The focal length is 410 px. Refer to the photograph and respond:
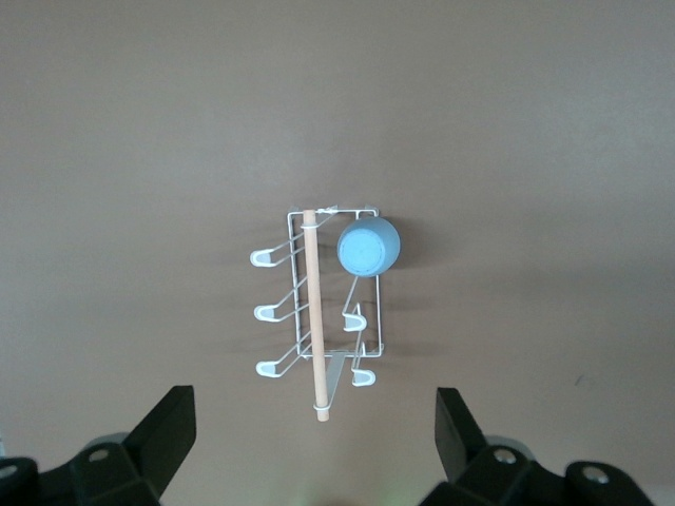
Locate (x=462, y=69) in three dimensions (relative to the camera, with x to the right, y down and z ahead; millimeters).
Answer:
(165, -256, 551)

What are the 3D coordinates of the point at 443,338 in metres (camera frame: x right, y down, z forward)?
(0.158, 0.125, 0.628)

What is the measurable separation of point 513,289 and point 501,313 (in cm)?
4.0

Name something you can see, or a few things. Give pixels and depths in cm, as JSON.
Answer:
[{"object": "holder", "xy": [311, 316], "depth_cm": 46.0}]

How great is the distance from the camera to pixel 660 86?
1.718 ft

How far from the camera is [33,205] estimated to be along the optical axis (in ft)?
2.224

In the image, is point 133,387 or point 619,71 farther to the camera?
point 133,387

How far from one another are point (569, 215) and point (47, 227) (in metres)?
0.821

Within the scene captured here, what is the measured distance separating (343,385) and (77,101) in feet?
2.019

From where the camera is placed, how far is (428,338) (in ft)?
2.071

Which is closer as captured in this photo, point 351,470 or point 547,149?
point 547,149

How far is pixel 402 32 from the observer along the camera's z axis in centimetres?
55.3

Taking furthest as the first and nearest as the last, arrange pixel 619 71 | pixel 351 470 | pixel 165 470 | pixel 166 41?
pixel 351 470 → pixel 166 41 → pixel 619 71 → pixel 165 470

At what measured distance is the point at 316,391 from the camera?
47.6cm

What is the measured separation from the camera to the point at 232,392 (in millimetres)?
697

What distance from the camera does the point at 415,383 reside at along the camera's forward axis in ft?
2.128

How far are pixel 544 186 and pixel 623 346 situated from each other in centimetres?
26.6

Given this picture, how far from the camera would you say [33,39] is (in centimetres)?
62.4
